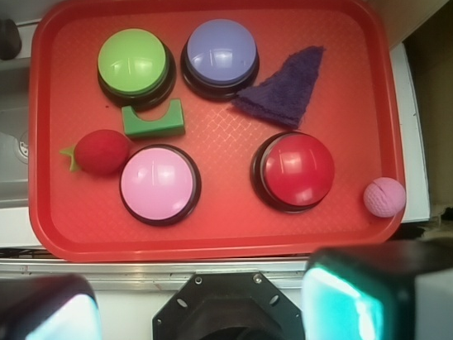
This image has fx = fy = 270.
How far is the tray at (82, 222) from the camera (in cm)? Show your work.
Real span ≈ 41.1 cm
Edge pixels: (30, 128), (398, 123)
Span in the image = √((398 − 30)² + (128 − 123)²) = 368 px
Depth = focal length × real span / span in the image = 270 × 41.1 / 368 = 30.2 cm
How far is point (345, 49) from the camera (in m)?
0.311
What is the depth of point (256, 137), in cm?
30.3
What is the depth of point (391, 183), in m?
0.274
